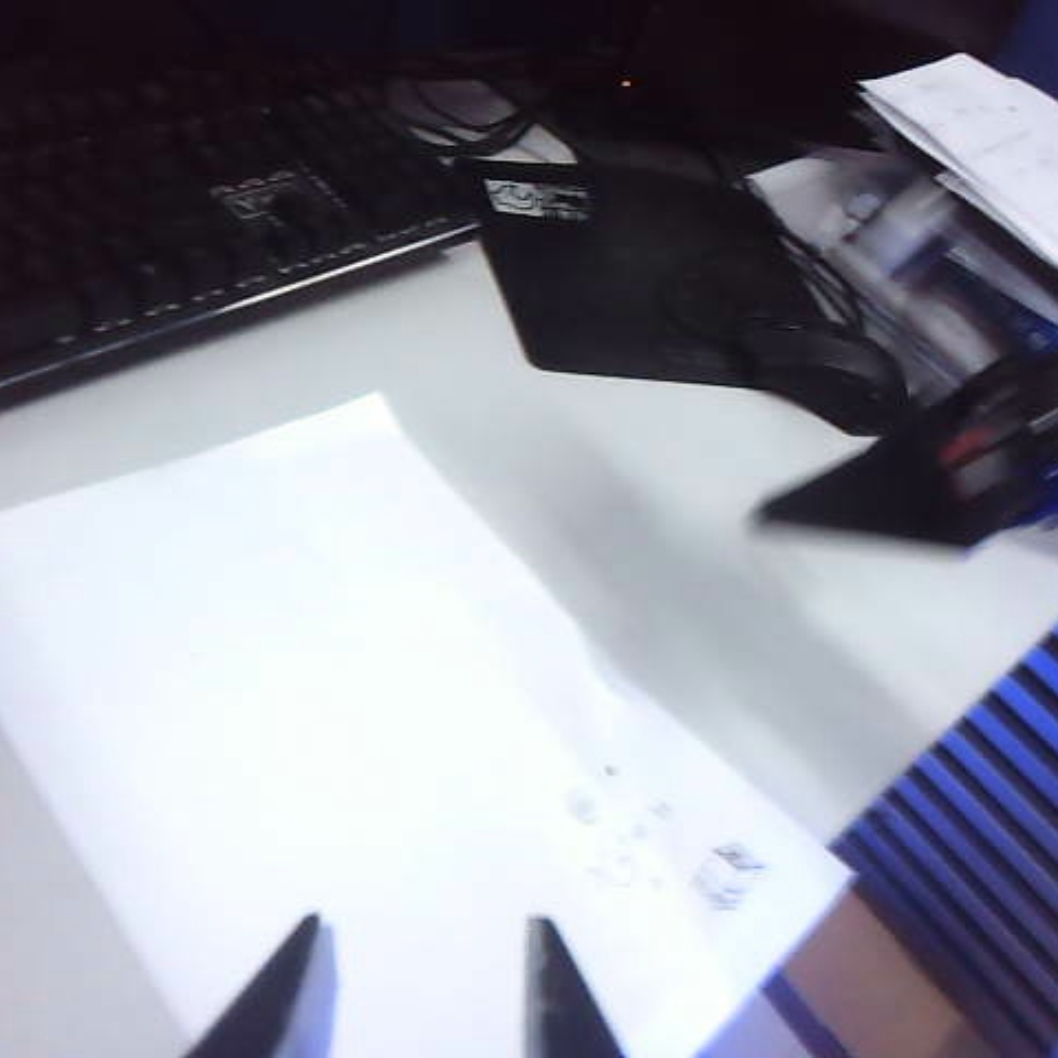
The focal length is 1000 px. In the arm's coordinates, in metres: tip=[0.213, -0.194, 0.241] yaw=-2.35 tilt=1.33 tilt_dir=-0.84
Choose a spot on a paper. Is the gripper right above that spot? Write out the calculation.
Paper: at (311, 686)
Where the gripper would land: below the picture
Error right in the picture ≈ -0.016 m
Error up in the picture ≈ 0.184 m
Picture right, in the arm's axes = (cos(yaw), sin(yaw)) = (cos(-2.35), sin(-2.35)) = (-0.703, -0.711)
Picture up, in the arm's axes = (-sin(yaw), cos(yaw)) = (0.711, -0.703)
Move = error right × picture right + error up × picture up = -0.016 × (-0.703, -0.711) + 0.184 × (0.711, -0.703) = (0.142, -0.118) m
Target = tip + move = (0.213, -0.194) + (0.142, -0.118) = (0.355, -0.312) m
Length of the move = √(0.142² + (-0.118)²) = 0.185 m
Lined up (within 0.02 m)? 0.185 ≥ 0.02, so no
